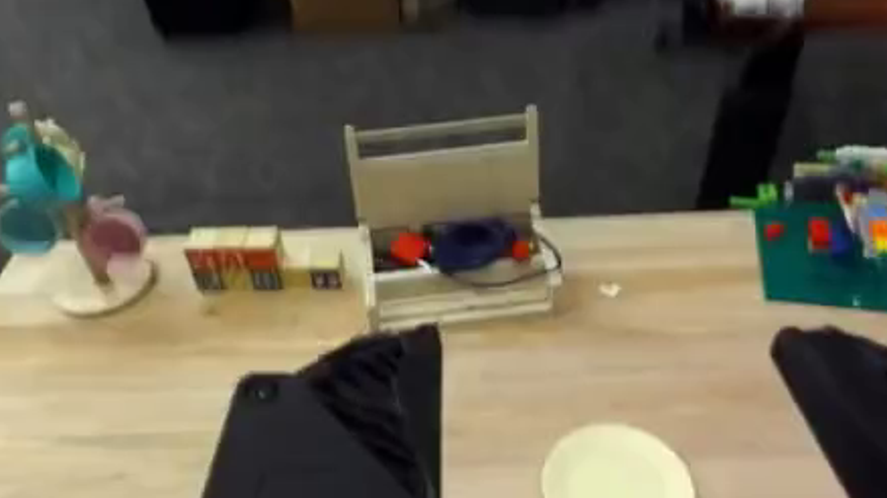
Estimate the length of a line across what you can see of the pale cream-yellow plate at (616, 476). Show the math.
Actual size ≈ 11.6 cm
Edge pixels: (541, 484), (693, 484)
Apparent size = 693 − 541 = 152 px
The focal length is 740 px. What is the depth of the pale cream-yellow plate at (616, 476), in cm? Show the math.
Distance = focal length × actual size ÷ apparent size = 740 × 11.6 ÷ 152 = 56.5 cm
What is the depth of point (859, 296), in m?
0.706
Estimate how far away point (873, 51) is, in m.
2.835
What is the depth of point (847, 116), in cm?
252.5
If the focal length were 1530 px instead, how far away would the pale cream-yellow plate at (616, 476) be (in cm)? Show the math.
Distance = focal length × actual size ÷ apparent size = 1530 × 11.6 ÷ 152 = 116.8 cm
